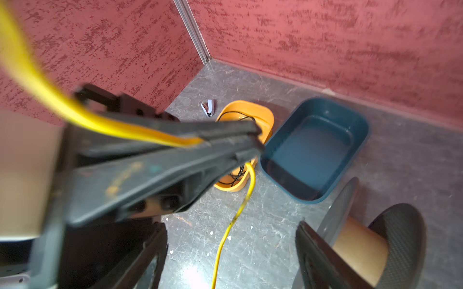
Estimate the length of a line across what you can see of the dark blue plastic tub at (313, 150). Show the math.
Actual size ≈ 24.1 cm
Opposite edges: (282, 188), (346, 106)
Size in pixels = sqrt((346 - 282)^2 + (188 - 106)^2) = 104 px
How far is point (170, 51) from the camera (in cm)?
68.3
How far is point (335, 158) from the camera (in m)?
0.40
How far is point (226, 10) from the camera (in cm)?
53.7
